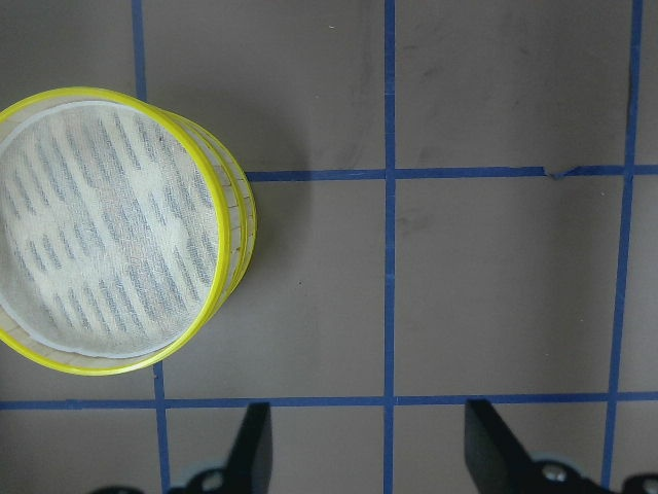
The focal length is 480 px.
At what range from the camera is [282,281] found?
489mm

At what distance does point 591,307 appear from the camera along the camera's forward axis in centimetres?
48.9

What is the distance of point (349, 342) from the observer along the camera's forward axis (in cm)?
49.8

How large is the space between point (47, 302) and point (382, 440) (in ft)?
1.16

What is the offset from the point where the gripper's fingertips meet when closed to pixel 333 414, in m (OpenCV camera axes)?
(-0.009, 0.120, 0.350)

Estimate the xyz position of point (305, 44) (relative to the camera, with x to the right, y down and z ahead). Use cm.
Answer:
(-2.4, -19.2, 45.4)

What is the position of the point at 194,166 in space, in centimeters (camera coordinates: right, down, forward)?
(-11.0, -6.5, 38.5)

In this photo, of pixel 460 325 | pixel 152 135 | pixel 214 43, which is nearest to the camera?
pixel 152 135

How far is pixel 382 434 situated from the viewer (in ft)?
1.68

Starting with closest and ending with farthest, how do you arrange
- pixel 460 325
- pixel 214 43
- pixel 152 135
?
pixel 152 135
pixel 214 43
pixel 460 325

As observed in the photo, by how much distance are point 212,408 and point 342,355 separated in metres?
0.15

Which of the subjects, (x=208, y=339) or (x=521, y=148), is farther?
(x=208, y=339)

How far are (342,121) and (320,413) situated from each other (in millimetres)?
303

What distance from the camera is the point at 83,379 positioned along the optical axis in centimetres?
50.7

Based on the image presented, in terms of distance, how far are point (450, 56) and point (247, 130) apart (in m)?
0.21

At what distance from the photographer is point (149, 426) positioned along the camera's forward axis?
514mm

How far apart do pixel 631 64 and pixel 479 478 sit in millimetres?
467

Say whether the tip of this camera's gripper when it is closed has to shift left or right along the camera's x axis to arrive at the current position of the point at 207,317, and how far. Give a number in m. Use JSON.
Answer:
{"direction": "left", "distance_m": 0.109}

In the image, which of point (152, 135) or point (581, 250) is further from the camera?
point (581, 250)

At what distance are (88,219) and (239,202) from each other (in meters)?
0.12

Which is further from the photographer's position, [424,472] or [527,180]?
[424,472]

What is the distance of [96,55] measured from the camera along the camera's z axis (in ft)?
1.50

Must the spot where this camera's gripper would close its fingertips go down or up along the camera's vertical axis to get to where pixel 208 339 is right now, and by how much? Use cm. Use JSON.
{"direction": "down", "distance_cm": 3.8}

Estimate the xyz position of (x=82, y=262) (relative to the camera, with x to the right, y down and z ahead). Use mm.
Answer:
(-208, 13, 401)

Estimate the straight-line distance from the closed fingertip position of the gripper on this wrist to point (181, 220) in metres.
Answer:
0.28

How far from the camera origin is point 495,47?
17.84 inches

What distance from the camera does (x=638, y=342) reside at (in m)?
0.49
